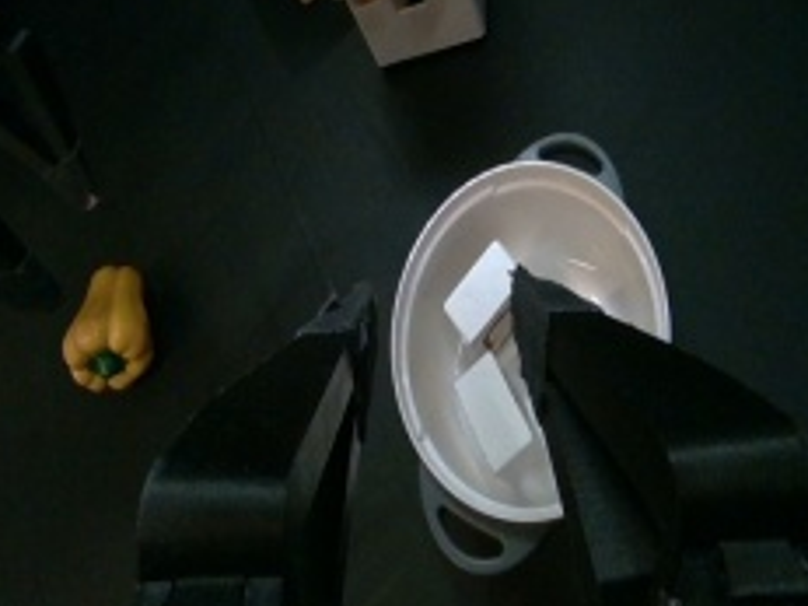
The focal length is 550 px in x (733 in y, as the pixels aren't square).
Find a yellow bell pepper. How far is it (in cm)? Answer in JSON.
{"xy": [110, 338], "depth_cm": 34.1}
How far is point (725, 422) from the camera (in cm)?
7.7
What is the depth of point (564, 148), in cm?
30.3
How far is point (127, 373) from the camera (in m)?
0.350
